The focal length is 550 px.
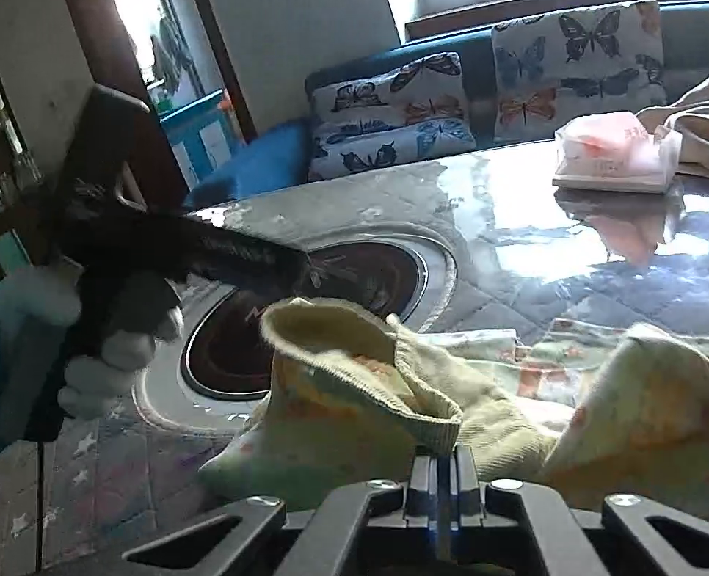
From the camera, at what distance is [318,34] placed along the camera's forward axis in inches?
83.43

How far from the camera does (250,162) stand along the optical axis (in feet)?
5.851

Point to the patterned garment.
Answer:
(588, 409)

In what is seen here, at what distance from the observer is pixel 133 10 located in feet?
12.114

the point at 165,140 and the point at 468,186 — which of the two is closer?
the point at 468,186

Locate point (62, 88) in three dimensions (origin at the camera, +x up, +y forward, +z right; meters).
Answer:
(1.132, 2.618, -1.683)

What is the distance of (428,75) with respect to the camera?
1866mm

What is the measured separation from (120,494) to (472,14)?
2.283 m

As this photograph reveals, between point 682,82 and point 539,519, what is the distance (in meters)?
2.022

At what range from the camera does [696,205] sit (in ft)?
1.340

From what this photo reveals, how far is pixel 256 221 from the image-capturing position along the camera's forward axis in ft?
2.490

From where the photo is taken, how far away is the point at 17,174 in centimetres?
277.9

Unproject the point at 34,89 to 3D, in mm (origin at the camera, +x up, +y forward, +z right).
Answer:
(1185, 2673, -1927)

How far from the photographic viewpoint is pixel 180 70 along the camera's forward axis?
157.46 inches

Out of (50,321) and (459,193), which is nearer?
(50,321)

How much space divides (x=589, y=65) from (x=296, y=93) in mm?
1231

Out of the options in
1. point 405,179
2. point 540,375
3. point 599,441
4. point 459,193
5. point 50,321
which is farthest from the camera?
point 405,179

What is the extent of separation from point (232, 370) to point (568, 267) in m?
0.286
